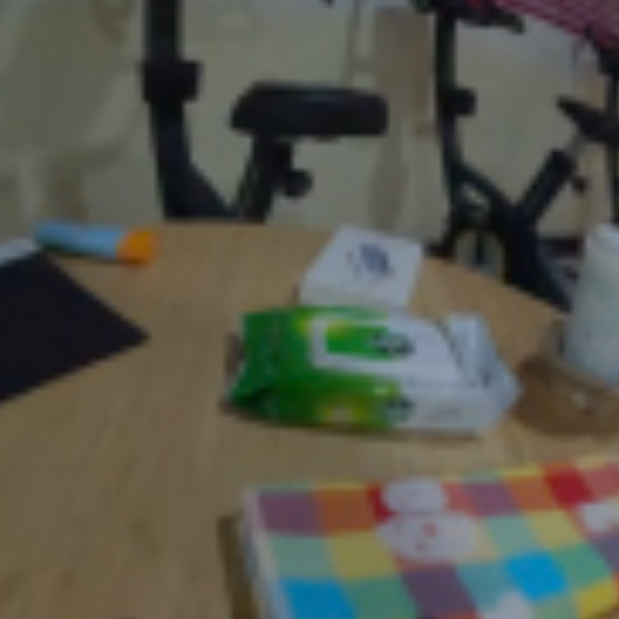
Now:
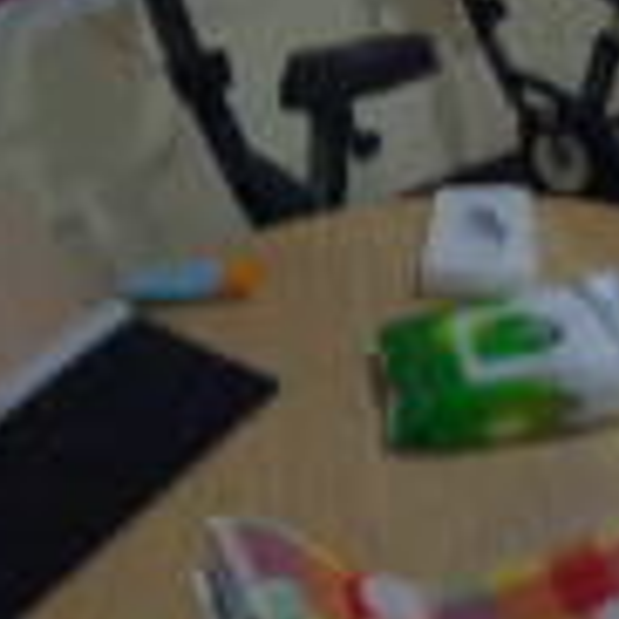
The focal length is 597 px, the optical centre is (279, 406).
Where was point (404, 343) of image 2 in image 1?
[266, 328]
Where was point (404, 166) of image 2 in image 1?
[327, 216]
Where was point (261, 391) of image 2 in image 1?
[129, 338]
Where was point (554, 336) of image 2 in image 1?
[401, 349]
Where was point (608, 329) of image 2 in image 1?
[454, 357]
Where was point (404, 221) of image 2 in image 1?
[302, 243]
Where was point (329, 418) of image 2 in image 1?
[181, 373]
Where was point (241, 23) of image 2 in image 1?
[224, 45]
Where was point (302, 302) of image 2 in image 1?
[189, 282]
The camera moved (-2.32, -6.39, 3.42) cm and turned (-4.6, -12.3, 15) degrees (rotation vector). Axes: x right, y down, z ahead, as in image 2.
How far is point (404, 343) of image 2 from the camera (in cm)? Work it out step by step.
In image 1: (266, 328)
Lens distortion: small
With the camera's turn undone = (266, 328) rotated by (4.6, 12.3, -15) degrees = (368, 267)
Shift in y = 267 - 343 = -76 px
Pixels from centre = 267 - 406 = -139 px
Depth = (focal length * move down - pixels from centre * move ahead) / shift = (597 * (-6.39) - (-139) * 3.42) / (-76) = (-3814.83 - (-475.38)) / (-76) = -3339.45 / (-76) = 43.9 cm
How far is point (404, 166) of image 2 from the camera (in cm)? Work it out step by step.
In image 1: (327, 216)
Lens distortion: too large to triangulate
Depth ~ 227.3 cm
